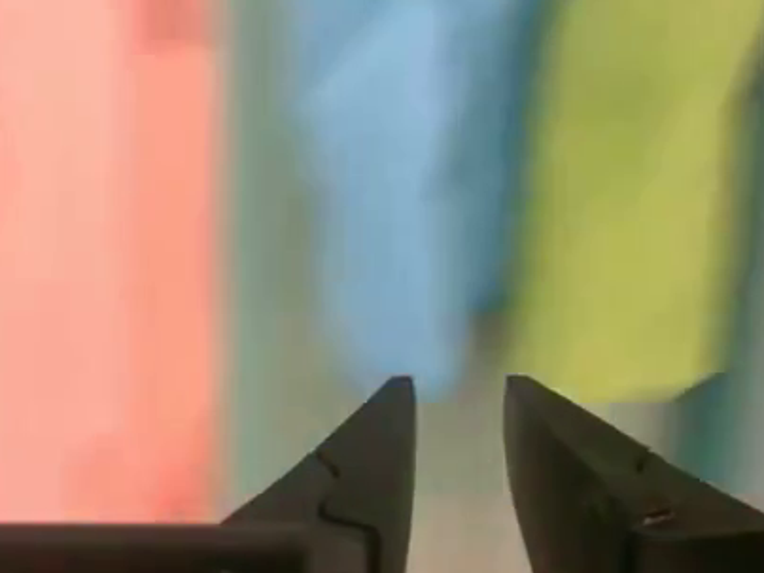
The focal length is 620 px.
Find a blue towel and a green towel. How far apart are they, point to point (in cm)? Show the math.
Blue towel: pixel (379, 159), depth ≈ 19.9 cm
Green towel: pixel (634, 174), depth ≈ 20.6 cm
Gap in the image plane ≈ 8.6 cm
Depth gap = 20.6 - 19.9 = 0.7 cm
Total distance = sqrt(gap in the image plane^2 + depth gap^2) = sqrt(8.6^2 + 0.7^2) = 8.6 cm
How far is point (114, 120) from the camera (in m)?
0.240
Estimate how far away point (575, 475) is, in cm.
7.2
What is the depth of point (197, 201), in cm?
24.8
